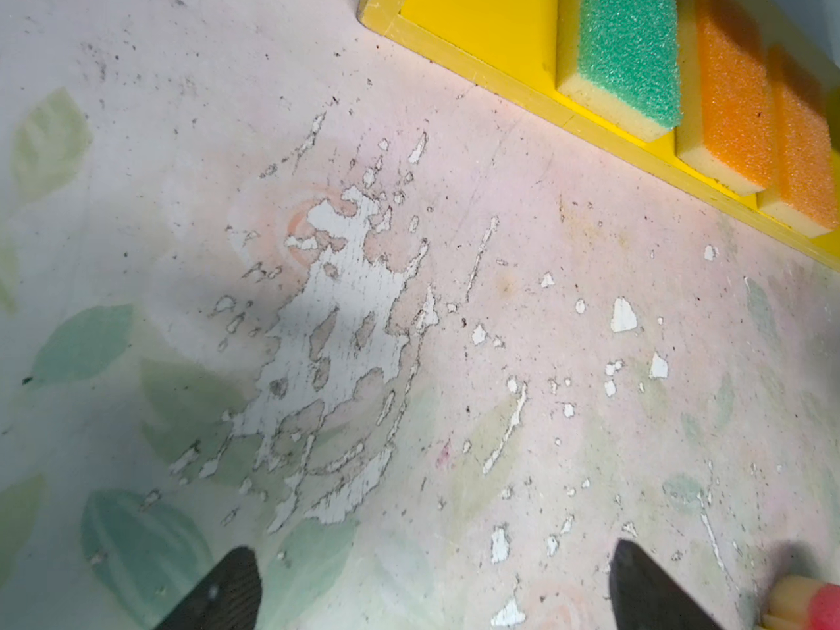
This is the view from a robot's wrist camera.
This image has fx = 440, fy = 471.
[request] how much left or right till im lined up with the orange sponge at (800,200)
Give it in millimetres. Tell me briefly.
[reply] Roughly 248 mm right.
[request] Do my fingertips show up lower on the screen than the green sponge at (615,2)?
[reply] Yes.
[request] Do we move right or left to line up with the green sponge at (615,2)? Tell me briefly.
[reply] right
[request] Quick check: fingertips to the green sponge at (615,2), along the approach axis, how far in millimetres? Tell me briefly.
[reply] Estimated 194 mm.
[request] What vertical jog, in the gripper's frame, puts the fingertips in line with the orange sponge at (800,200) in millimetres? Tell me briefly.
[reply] 16 mm up relative to the gripper axis.
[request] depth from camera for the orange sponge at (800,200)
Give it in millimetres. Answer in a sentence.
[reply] It's 292 mm away.
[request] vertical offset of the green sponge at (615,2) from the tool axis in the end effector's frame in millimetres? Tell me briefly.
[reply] Approximately 115 mm up.
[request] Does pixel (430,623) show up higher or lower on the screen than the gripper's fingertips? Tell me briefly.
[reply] In the shot, pixel (430,623) appears lower than the gripper's fingertips.
